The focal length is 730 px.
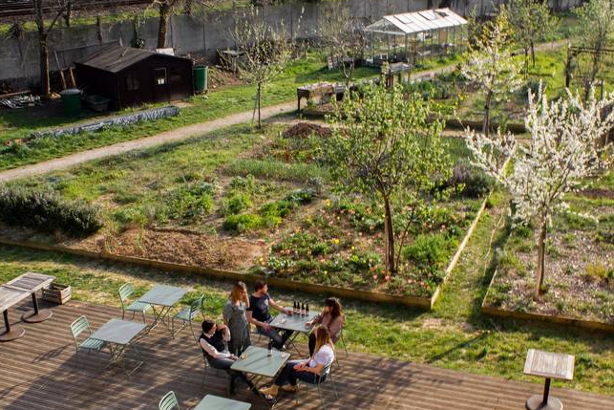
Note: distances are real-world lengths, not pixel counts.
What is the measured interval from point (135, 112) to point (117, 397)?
19152 mm

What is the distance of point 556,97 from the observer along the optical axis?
2961 centimetres

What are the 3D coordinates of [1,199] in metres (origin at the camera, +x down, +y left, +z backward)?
(-0.13, 7.55, -18.53)

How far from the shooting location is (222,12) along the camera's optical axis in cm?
3849

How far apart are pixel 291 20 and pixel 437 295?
31542mm

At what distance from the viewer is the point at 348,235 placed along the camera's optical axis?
16.7 metres

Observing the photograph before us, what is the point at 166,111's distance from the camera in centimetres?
2837

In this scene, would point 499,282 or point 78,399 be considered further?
point 499,282

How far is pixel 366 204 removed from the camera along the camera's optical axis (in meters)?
18.2

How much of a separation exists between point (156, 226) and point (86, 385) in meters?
6.65

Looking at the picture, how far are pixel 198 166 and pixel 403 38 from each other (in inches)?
991

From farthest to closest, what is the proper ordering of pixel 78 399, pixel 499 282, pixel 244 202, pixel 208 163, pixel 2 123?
pixel 2 123 > pixel 208 163 > pixel 244 202 > pixel 499 282 > pixel 78 399

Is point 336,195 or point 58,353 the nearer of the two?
point 58,353

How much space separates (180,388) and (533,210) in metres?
6.68

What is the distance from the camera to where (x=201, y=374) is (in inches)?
465

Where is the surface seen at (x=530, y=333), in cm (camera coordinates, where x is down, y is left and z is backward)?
(227, -396, -1256)

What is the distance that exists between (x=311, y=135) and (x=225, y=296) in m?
9.85

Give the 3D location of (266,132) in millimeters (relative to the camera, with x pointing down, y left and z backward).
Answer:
(-2541, 1393, -25735)

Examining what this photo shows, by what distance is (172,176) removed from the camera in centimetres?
2133

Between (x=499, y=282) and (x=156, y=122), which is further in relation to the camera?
(x=156, y=122)

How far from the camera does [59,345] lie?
1293 centimetres

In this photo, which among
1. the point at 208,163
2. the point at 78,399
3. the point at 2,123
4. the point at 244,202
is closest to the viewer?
the point at 78,399

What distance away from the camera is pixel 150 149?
79.2 ft
